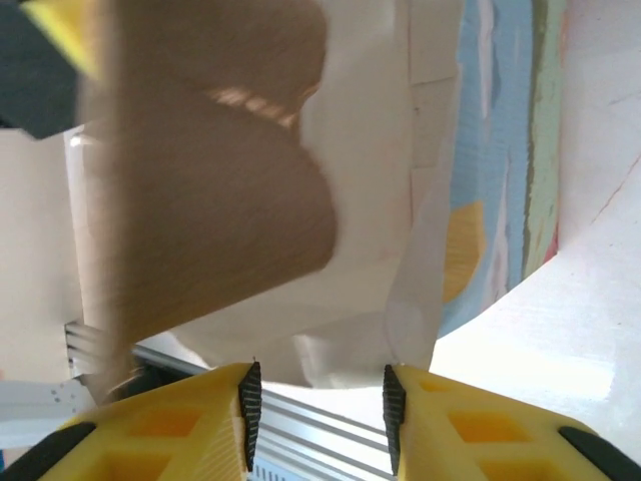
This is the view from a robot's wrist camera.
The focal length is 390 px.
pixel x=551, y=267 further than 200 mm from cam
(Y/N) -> Y.
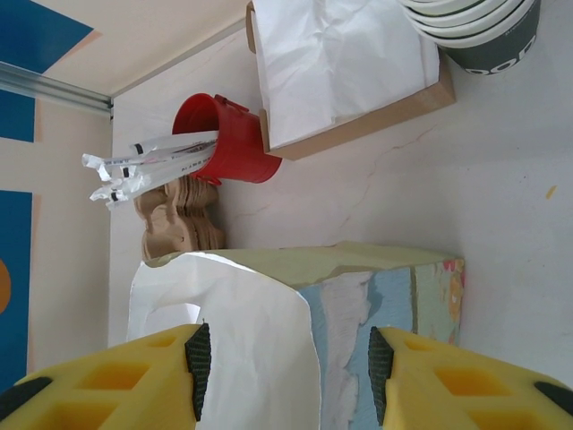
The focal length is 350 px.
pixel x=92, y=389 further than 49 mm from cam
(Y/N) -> Y.
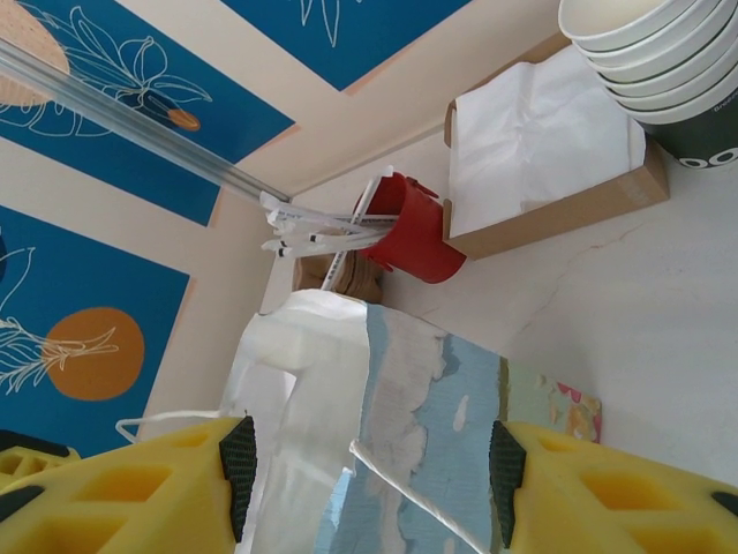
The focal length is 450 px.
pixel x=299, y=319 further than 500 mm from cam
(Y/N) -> N.
